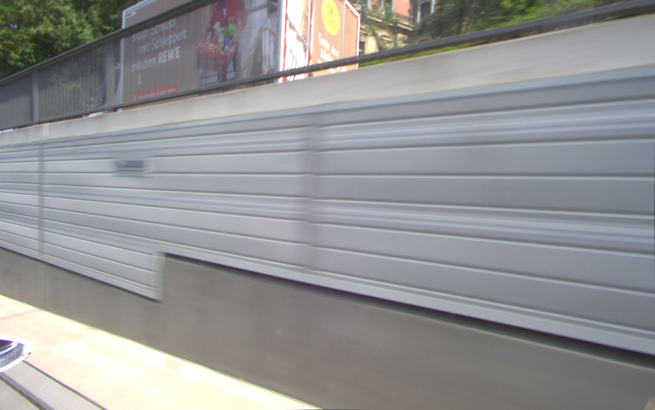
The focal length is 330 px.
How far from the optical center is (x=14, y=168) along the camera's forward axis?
5.72 m

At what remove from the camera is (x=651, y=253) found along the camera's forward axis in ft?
4.99

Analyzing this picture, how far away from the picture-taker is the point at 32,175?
5319 mm

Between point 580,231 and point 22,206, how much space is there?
7.43m

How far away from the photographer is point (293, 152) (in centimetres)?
258

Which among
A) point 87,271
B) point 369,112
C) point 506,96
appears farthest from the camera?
point 87,271

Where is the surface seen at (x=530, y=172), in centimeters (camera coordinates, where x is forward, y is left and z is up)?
(176, -107, 20)

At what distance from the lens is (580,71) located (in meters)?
1.67

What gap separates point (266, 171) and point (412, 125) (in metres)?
1.21

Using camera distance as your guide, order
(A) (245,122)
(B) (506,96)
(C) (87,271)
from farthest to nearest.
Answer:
(C) (87,271) > (A) (245,122) > (B) (506,96)

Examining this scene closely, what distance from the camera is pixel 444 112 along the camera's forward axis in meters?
1.99

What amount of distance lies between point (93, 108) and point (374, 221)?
4.56 meters

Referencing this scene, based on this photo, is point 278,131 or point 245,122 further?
point 245,122

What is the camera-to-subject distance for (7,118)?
6495 millimetres

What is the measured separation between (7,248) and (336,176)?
700 cm

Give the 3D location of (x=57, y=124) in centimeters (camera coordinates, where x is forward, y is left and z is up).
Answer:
(491, 397, 122)

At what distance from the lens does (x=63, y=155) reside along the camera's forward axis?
4.70 m

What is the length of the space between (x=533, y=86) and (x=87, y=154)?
4939mm

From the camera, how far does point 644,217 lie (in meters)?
1.53

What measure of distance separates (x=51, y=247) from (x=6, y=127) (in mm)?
3384

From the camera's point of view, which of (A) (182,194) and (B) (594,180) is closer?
(B) (594,180)

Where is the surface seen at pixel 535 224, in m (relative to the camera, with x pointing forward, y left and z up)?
(1.75, -1.08, -0.07)

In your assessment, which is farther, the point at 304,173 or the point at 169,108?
the point at 169,108
